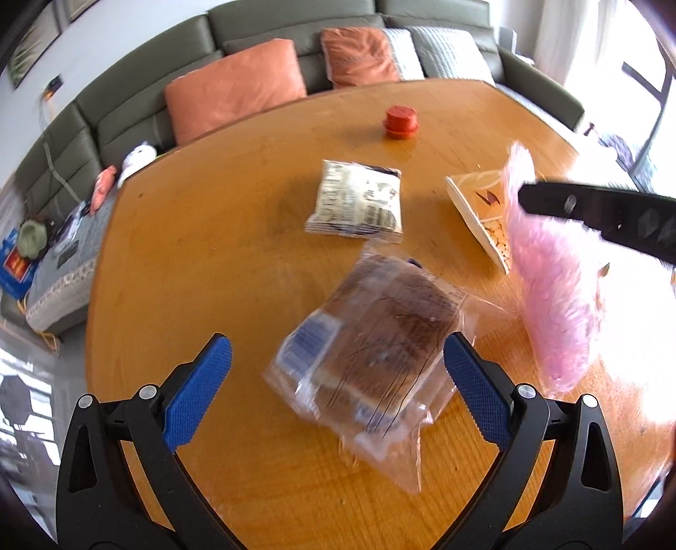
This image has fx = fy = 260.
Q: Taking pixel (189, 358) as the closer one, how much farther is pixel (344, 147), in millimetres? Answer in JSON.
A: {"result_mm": 104}
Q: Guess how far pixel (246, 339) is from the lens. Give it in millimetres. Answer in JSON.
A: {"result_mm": 179}
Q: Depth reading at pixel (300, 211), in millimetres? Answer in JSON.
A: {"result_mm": 234}
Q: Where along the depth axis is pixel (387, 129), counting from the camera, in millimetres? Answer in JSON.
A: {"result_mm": 271}
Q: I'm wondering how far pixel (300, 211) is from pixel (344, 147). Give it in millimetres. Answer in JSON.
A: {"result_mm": 107}
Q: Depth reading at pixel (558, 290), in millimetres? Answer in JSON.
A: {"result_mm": 103}
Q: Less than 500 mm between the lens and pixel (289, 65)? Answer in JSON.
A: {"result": false}
